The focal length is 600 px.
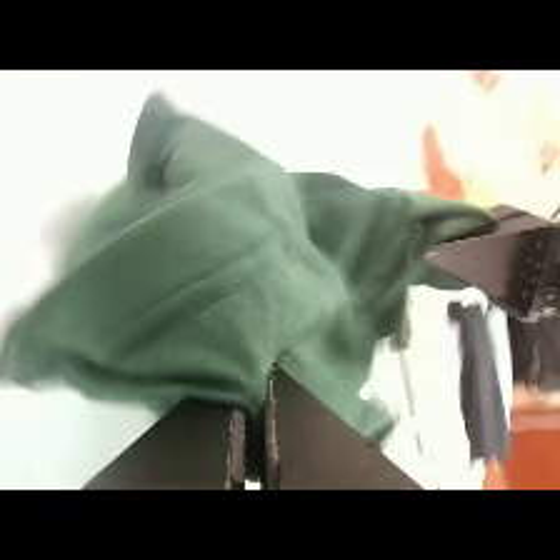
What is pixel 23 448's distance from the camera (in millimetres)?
359

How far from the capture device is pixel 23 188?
0.385 m

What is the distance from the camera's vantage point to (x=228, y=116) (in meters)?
0.597

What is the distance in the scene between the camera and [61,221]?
16.19 inches

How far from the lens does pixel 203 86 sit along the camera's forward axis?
56.6 cm

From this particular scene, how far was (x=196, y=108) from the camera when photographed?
1.803ft
